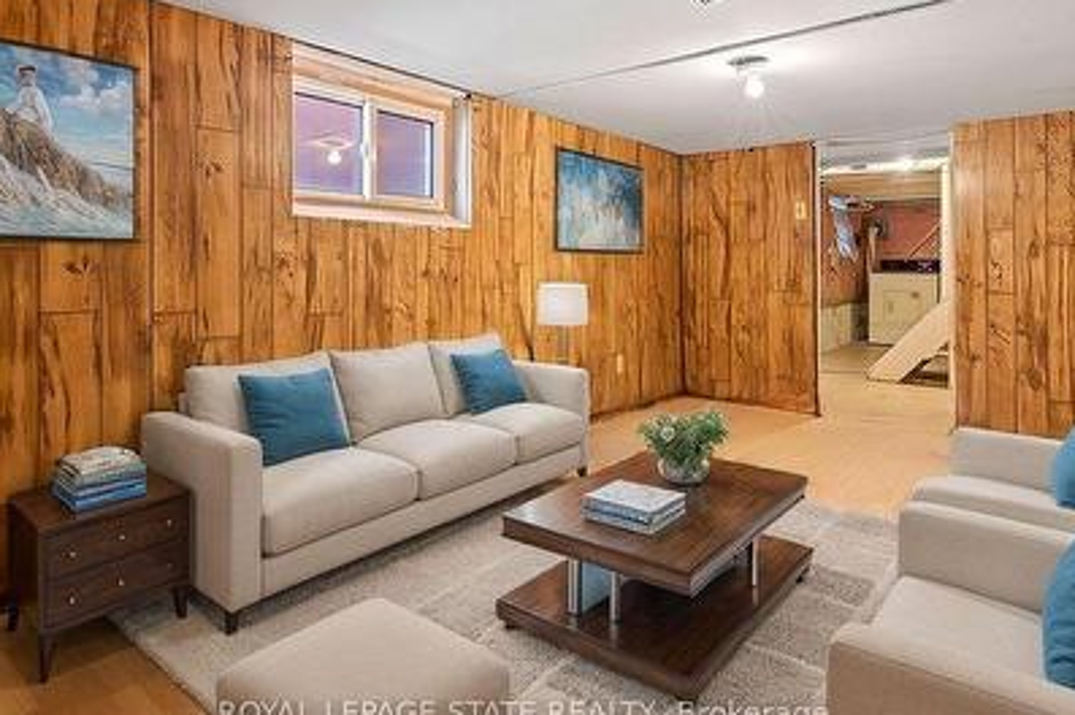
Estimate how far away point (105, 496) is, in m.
2.35
